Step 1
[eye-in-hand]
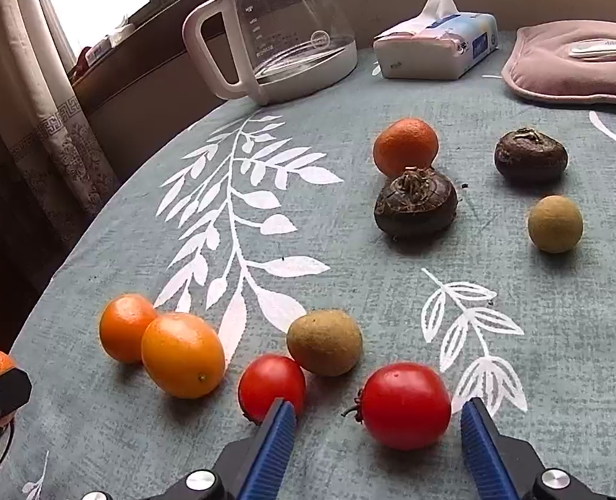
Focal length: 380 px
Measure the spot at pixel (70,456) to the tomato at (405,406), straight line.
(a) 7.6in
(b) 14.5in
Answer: a
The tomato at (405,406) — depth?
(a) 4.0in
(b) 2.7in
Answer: a
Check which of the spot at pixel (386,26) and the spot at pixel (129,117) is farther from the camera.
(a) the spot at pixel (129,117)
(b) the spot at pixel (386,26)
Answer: a
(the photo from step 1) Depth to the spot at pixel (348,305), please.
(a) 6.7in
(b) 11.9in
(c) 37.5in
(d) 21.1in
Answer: a
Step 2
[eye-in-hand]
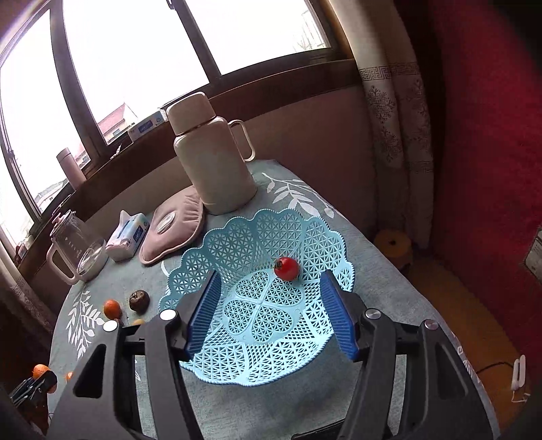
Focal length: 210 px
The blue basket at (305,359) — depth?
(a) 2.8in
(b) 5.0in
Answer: b
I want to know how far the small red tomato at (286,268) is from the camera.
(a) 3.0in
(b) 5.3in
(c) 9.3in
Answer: c
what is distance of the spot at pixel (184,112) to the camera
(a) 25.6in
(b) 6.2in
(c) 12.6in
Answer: c
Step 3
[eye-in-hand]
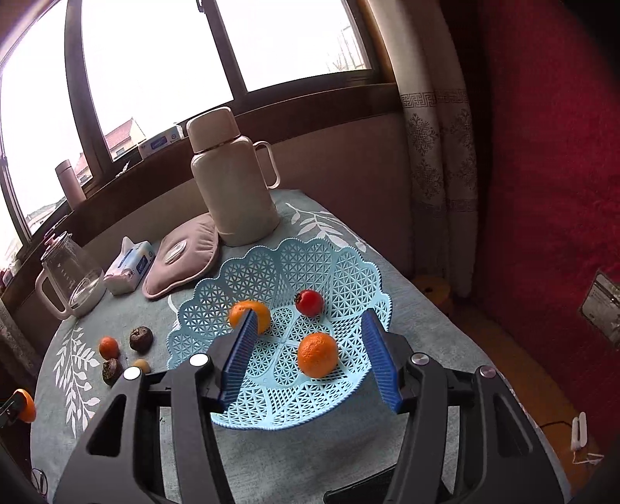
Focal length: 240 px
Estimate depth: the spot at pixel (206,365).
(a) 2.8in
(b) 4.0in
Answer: a
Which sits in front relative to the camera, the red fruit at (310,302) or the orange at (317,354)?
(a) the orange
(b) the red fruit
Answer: a
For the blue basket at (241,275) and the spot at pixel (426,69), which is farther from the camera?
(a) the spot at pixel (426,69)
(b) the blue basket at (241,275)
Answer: a
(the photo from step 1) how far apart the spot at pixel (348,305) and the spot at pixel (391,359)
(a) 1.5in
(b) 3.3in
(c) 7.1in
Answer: a
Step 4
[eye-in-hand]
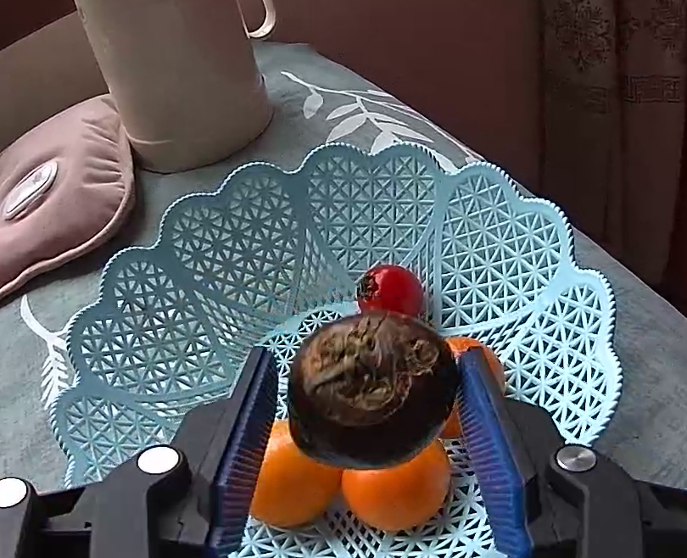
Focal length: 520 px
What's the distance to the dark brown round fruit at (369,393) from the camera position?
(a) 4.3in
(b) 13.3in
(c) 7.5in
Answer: a
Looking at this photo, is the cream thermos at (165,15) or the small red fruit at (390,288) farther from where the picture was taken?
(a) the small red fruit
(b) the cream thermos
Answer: b
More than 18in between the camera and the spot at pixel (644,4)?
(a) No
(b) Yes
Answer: b
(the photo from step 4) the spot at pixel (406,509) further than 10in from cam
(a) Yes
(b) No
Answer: b
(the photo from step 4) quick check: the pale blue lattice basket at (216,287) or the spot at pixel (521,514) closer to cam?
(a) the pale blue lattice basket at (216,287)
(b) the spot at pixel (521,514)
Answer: b
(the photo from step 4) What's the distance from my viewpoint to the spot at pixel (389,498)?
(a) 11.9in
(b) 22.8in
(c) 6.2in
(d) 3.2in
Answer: c
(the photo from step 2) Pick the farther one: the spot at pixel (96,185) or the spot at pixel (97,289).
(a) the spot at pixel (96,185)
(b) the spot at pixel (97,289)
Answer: a
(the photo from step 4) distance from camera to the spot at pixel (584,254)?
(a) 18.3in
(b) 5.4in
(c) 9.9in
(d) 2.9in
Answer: c
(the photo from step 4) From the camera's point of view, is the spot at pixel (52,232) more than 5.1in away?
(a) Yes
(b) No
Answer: a
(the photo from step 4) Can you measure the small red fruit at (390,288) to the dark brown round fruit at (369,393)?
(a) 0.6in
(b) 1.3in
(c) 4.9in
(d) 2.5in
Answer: c
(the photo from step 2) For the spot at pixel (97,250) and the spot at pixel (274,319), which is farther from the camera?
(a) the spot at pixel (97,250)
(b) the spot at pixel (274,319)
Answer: a
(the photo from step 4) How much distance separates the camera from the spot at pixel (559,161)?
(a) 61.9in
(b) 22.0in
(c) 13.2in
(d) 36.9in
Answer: d
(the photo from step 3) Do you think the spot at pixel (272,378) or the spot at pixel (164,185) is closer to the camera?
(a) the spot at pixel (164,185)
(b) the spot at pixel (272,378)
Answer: b
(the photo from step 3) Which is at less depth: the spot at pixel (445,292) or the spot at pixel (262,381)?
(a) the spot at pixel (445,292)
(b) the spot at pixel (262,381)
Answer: b
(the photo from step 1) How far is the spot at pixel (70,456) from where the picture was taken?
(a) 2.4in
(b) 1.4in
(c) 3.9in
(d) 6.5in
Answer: d
